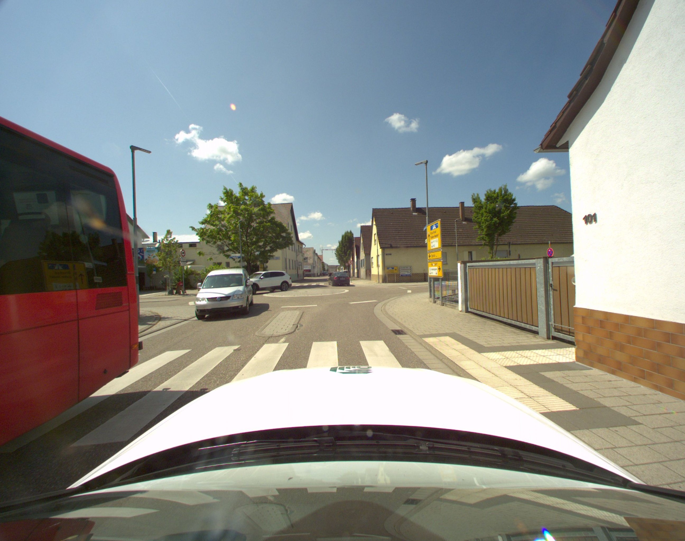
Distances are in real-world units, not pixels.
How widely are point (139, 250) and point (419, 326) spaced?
5945 millimetres

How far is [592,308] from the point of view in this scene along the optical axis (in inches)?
143

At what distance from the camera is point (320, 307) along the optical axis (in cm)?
1072

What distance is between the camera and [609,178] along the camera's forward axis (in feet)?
11.0

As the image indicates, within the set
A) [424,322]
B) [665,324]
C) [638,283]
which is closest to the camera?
[665,324]

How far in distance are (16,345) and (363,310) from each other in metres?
8.23

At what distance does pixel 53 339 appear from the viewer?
92.4 inches

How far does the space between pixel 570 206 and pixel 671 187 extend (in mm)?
1167

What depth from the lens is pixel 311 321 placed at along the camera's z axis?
25.3 feet

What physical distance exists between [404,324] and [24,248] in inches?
266

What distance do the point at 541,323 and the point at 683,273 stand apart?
2.81 m

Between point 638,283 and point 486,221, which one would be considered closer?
point 638,283

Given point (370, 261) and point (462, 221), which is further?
point (370, 261)

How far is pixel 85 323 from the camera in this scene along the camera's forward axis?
2.67 metres

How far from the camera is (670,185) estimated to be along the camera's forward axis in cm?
277

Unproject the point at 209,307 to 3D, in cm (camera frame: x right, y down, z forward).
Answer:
(-474, 131, 884)

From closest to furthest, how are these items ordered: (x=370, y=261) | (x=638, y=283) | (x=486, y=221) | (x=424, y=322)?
(x=638, y=283)
(x=424, y=322)
(x=486, y=221)
(x=370, y=261)

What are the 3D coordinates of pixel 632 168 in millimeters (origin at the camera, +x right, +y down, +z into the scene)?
(3447, -1203, 3102)

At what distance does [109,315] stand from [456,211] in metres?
33.8

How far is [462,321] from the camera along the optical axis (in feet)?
23.1

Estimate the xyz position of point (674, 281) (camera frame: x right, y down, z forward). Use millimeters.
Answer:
(3520, 137, 2758)

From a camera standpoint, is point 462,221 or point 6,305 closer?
point 6,305

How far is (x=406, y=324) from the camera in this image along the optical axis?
7.02m
